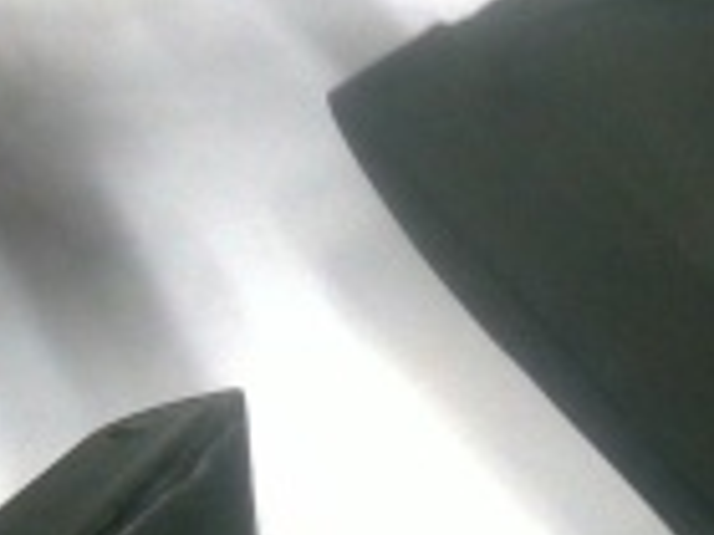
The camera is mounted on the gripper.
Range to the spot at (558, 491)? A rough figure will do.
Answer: about 18 cm
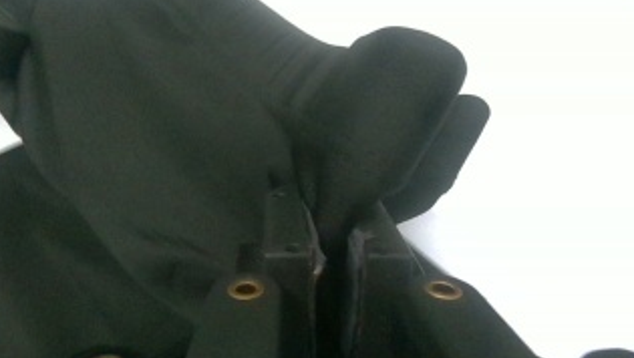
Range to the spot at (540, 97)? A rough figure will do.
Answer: about 24 cm
